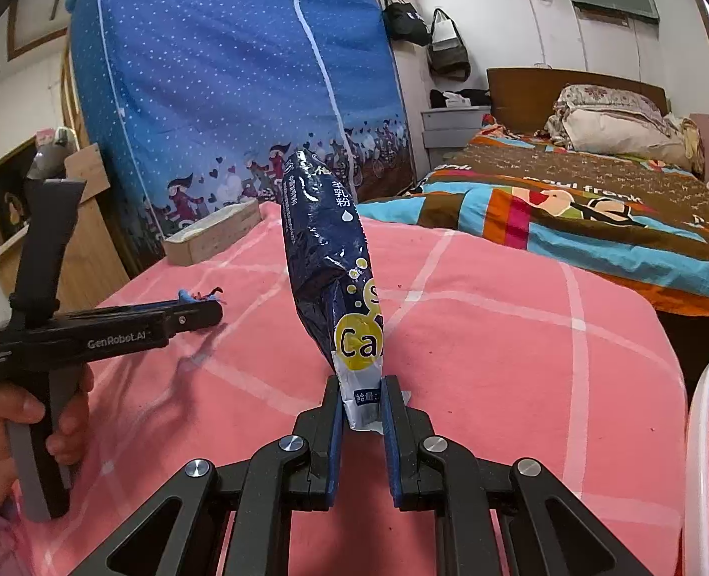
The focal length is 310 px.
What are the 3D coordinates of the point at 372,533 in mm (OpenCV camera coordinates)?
(6, 83, 80)

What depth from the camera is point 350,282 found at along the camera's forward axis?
115mm

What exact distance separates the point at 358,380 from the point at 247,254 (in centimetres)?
24.4

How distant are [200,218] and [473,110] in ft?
5.87

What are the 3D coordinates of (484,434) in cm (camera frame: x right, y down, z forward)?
(5.1, 5.7, 10.3)

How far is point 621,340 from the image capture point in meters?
0.13

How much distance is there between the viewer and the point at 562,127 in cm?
130.6

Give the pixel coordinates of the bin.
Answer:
(700, 445)

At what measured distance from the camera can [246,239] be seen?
34.6 centimetres

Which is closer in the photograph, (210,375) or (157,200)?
(210,375)

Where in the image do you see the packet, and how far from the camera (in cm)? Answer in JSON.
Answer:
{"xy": [331, 272], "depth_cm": 11.8}

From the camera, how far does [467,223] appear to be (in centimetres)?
47.2

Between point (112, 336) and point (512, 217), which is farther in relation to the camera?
point (512, 217)

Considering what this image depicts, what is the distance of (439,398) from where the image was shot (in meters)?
0.12

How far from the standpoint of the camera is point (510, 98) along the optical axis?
1685 mm

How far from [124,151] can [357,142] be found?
924 mm

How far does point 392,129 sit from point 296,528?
5.466 feet

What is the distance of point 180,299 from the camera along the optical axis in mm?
207

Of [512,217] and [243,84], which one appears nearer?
[512,217]
